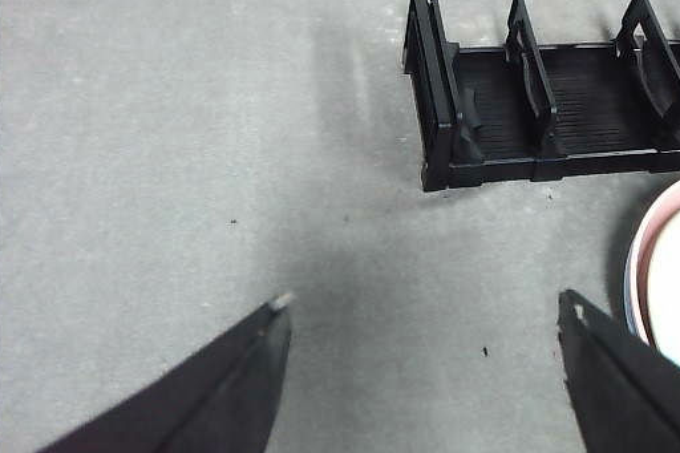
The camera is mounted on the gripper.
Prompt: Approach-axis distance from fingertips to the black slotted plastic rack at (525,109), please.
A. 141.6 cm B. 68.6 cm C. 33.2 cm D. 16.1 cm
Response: C

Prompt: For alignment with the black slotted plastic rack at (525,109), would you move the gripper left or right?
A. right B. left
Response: A

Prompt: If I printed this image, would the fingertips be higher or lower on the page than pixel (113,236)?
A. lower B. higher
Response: A

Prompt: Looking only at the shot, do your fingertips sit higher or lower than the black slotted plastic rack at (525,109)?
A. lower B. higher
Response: A

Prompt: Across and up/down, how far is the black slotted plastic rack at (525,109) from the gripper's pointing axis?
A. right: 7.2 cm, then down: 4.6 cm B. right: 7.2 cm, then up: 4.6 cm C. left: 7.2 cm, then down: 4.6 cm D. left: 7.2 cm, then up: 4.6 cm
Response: A

